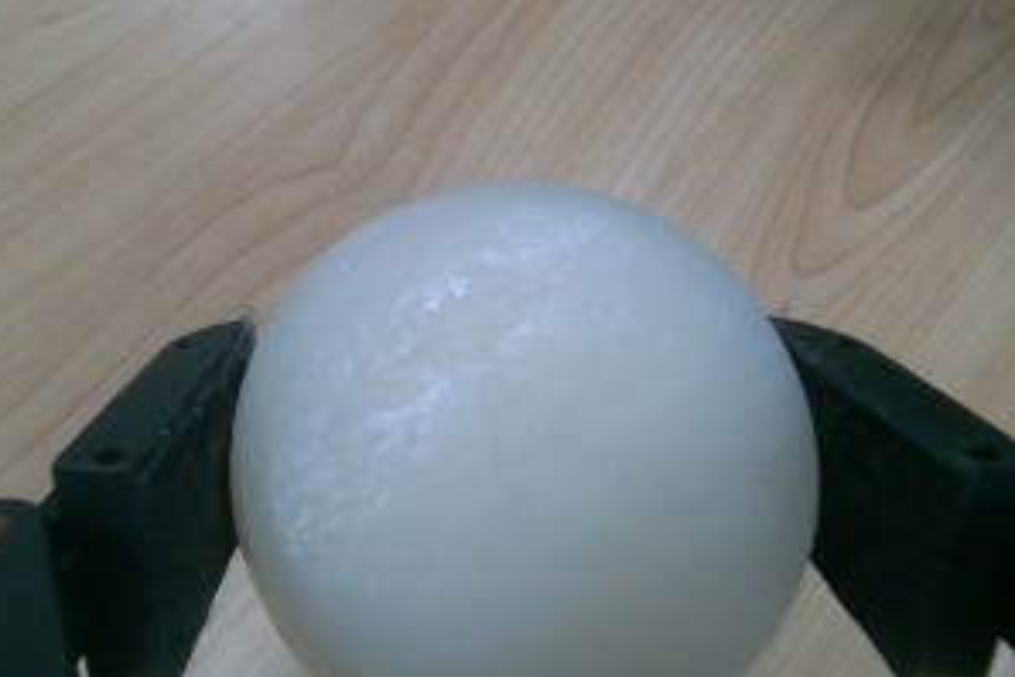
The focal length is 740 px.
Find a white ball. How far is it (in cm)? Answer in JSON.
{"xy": [528, 466], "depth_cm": 6.9}
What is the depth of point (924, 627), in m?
0.070
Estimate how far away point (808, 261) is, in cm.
19.2
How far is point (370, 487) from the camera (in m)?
0.071
